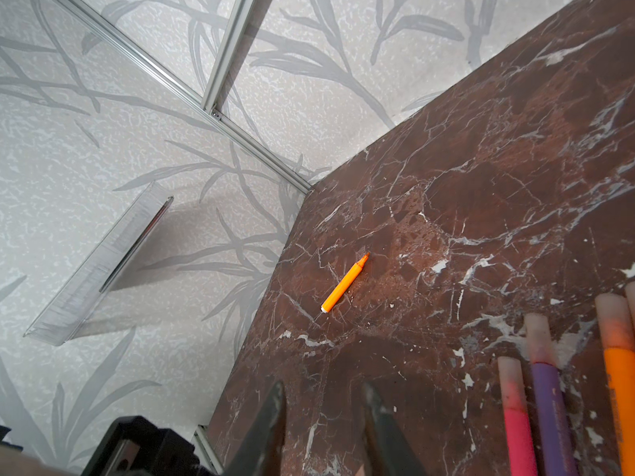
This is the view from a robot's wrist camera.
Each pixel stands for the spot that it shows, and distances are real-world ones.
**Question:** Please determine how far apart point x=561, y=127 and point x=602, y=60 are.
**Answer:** 3.3 inches

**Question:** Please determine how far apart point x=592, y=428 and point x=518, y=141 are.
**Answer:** 11.0 inches

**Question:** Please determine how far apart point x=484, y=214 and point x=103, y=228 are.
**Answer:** 30.9 inches

